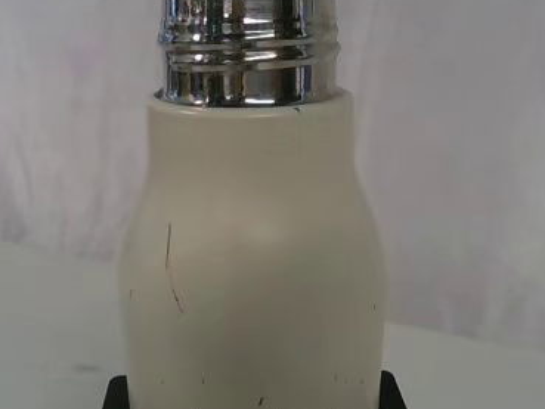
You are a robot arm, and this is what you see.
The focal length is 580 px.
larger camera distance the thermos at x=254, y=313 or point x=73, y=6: Point x=73, y=6.
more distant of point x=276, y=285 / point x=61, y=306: Point x=61, y=306.
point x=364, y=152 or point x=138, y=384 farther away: Point x=364, y=152.
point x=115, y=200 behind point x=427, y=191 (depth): 5.2 in.
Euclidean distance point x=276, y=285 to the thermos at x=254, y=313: 0.3 in.
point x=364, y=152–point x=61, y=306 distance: 11.6 in.
